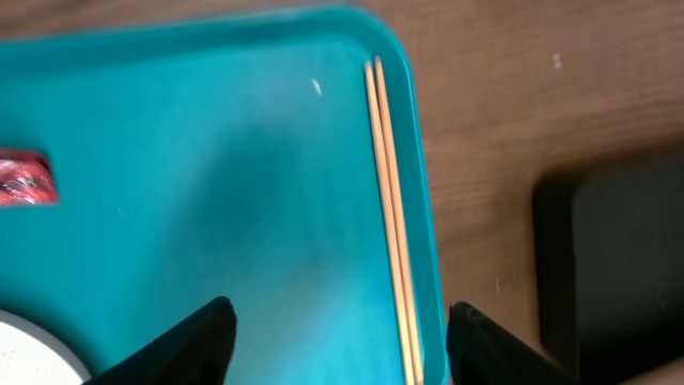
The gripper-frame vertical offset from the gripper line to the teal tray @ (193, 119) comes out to 2.2 centimetres up.
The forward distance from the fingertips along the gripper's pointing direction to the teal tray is 13.1 centimetres.
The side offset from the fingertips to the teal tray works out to 8.7 centimetres to the left.
